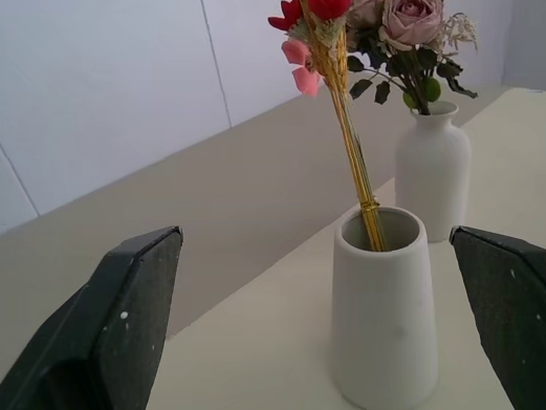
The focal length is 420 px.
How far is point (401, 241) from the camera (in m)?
0.28
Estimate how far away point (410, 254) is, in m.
0.25
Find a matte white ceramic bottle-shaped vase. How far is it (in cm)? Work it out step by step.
Location: (434, 151)
Opposite edges: (396, 169), (469, 173)
Size in pixels = √((469 - 396)² + (173 - 169)²) = 73 px
True size ≈ 7.3 cm
Distance = focal length · true size / size in pixels = 420 · 7.3 / 73 = 42.0 cm
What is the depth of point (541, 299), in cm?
6.9
